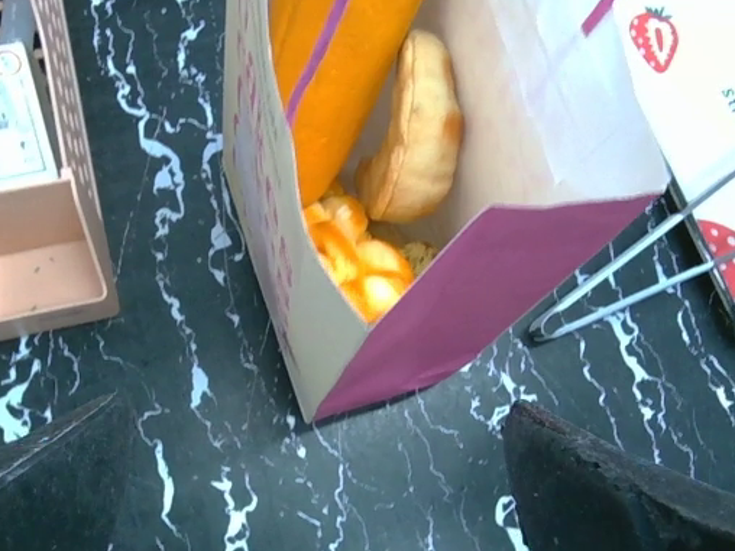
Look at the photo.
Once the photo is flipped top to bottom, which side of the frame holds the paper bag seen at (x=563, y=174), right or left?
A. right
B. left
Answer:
A.
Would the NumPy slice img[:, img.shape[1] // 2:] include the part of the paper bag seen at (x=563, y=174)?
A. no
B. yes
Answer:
B.
